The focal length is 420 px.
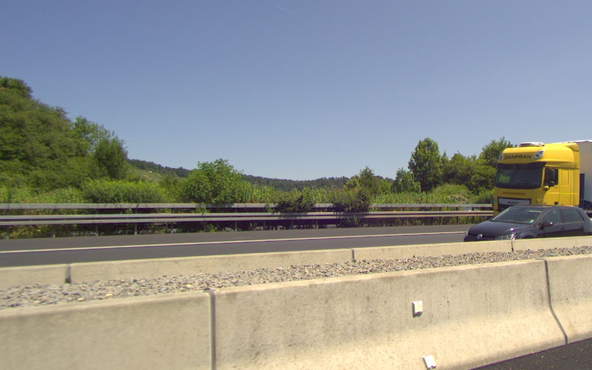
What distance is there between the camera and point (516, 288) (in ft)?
13.2

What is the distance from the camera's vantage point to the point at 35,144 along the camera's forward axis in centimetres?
3864

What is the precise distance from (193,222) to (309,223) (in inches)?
215

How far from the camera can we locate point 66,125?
4419 centimetres

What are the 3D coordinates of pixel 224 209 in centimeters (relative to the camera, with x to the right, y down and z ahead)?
(-302, 103, 1862)

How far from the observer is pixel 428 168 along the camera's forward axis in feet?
207

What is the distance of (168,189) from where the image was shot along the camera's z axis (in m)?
19.7

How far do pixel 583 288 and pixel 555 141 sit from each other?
15705 mm

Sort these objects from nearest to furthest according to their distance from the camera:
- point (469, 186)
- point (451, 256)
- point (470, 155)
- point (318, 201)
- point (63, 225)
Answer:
point (451, 256) < point (63, 225) < point (318, 201) < point (469, 186) < point (470, 155)

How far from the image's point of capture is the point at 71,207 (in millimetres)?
17000

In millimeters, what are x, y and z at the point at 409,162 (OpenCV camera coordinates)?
(18445, -3490, 67157)

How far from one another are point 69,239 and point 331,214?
11.0 metres

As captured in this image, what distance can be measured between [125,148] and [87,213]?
28.4 meters

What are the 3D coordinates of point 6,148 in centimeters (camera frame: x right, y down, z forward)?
(-2306, -278, 3704)

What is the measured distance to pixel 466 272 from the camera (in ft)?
12.5

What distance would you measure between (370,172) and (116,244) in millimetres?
51860

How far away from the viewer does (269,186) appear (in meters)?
21.5

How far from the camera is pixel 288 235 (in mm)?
15426

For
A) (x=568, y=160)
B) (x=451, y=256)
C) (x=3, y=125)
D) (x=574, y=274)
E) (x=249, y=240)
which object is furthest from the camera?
(x=3, y=125)

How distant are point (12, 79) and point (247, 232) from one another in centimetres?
3955

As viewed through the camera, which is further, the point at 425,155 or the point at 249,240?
the point at 425,155

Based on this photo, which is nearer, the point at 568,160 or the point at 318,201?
the point at 568,160

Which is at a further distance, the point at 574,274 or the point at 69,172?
the point at 69,172
